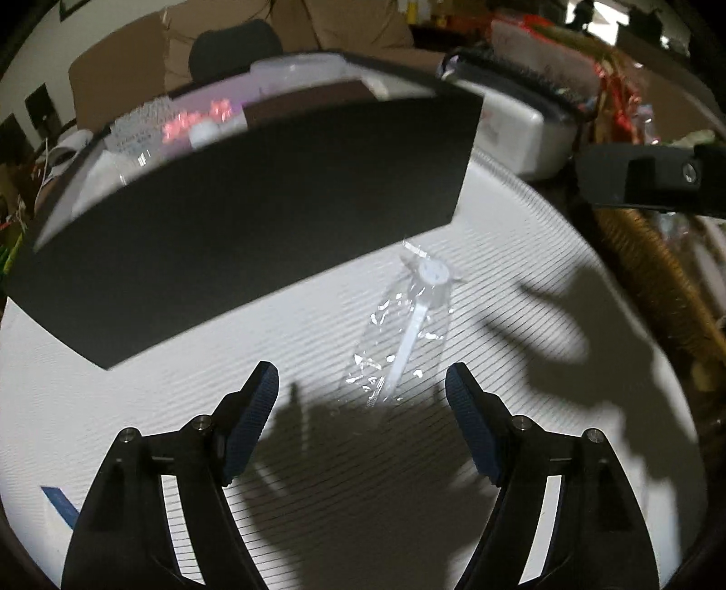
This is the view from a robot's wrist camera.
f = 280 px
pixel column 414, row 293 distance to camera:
180 mm.
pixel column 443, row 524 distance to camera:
100 mm.
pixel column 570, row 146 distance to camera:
230 mm.
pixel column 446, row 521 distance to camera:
101 mm.
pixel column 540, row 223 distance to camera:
222 mm.
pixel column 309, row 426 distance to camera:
134 mm.
